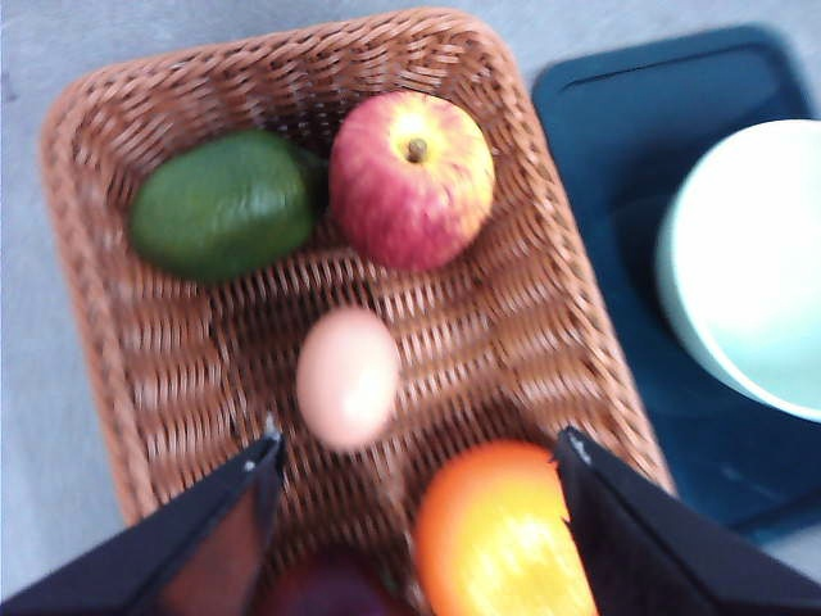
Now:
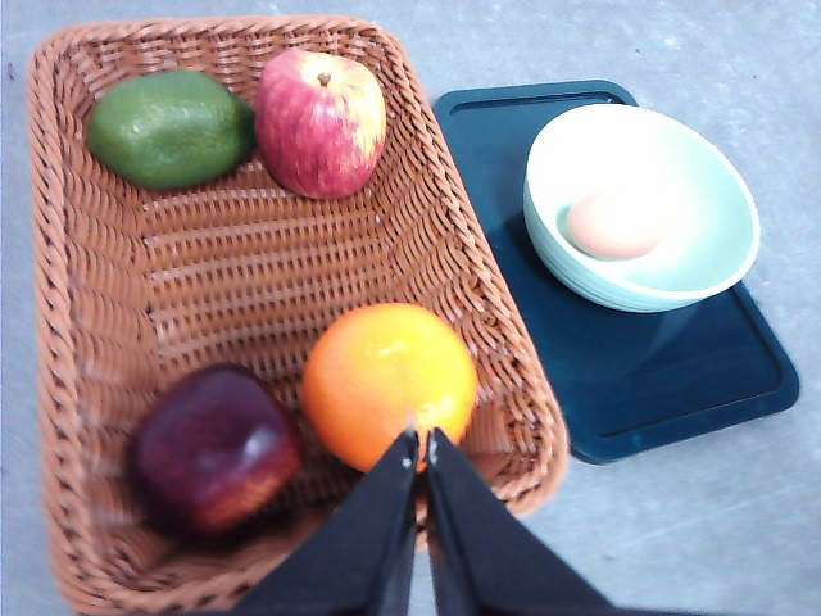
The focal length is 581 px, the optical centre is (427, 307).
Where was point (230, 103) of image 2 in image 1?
[298, 180]
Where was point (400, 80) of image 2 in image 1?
[510, 114]
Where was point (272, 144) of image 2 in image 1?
[356, 236]
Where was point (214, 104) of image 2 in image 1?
[281, 187]
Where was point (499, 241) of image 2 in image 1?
[612, 283]
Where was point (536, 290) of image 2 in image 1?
[656, 351]
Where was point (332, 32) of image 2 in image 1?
[417, 38]
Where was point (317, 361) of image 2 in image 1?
[433, 538]
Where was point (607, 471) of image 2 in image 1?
hidden
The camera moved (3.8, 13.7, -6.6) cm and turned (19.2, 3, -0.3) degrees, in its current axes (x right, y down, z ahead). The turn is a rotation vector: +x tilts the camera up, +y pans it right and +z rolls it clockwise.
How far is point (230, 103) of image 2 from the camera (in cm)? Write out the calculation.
Same point in image 1: (298, 180)
Lens distortion: small
Corrected for the turn = (298, 180) rotated by (-19.2, -3, 0.3) degrees = (268, 376)
Shift in y = 376 - 103 = 273 px
Pixels from centre = 376 - 307 = 69 px
Depth = (focal length * move down - pixels from centre * move ahead) / shift = (581 * 13.7 - 69 * (-6.6)) / 273 = (7959.7 - (-455.4)) / 273 = 8415.1 / 273 = 30.8 cm
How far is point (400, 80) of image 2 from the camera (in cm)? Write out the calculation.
Same point in image 1: (510, 114)
Lens distortion: small
Corrected for the turn = (510, 114) rotated by (-19.2, -3, 0.3) degrees = (476, 316)
Shift in y = 316 - 80 = 236 px
Pixels from centre = 316 - 307 = 9 px
Depth = (focal length * move down - pixels from centre * move ahead) / shift = (581 * 13.7 - 9 * (-6.6)) / 236 = (7959.7 - (-59.4)) / 236 = 8019.1 / 236 = 34.0 cm
